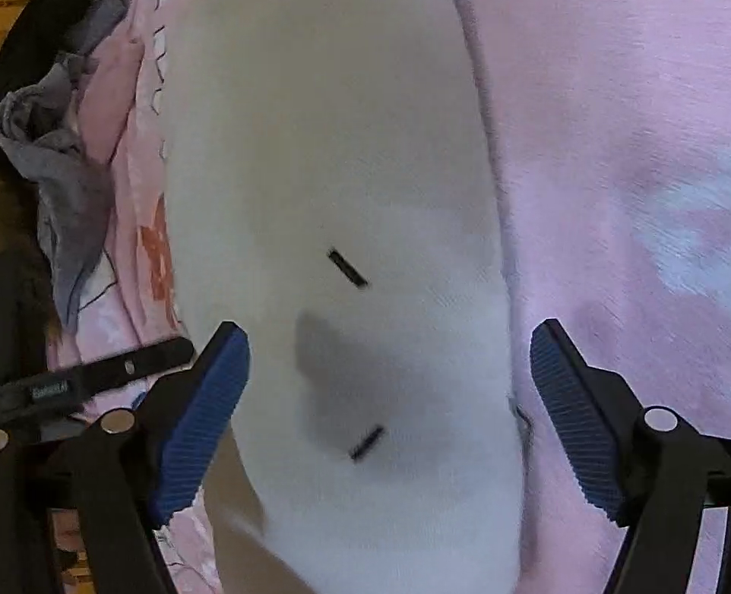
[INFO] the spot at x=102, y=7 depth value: 694 millimeters.
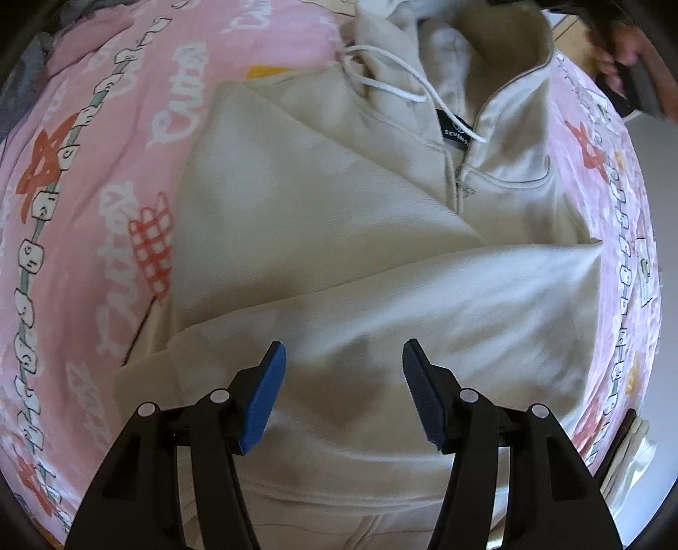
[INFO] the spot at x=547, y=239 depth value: 230 millimeters.
